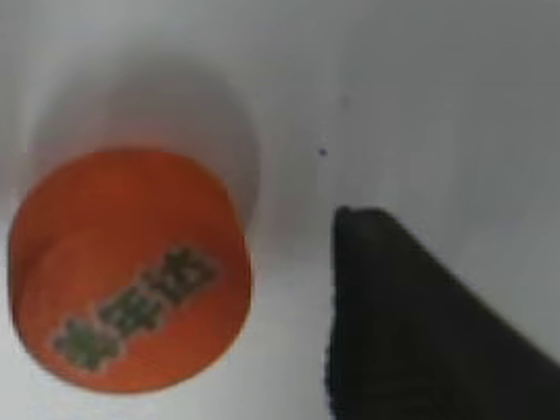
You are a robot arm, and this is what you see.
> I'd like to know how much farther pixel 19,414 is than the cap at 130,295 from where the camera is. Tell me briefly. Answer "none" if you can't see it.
Pixel 19,414 sits deeper in the scene than the cap at 130,295, by 33 millimetres.
